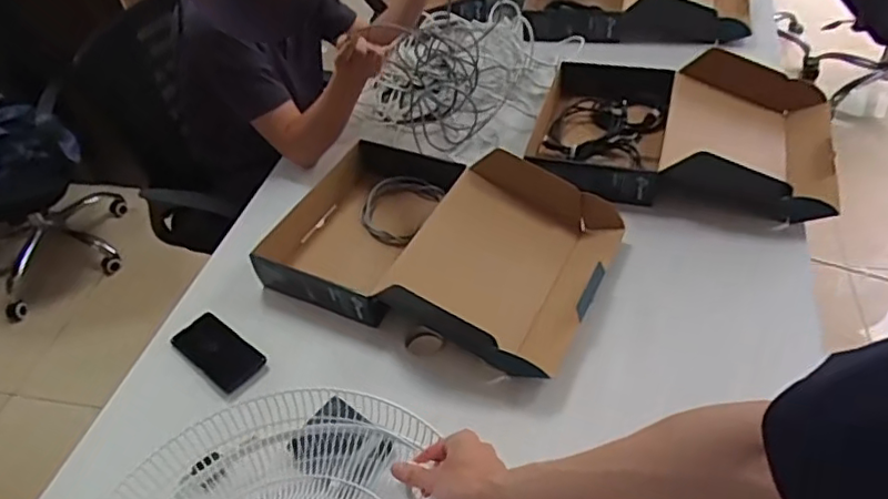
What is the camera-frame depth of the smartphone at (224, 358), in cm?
102.2
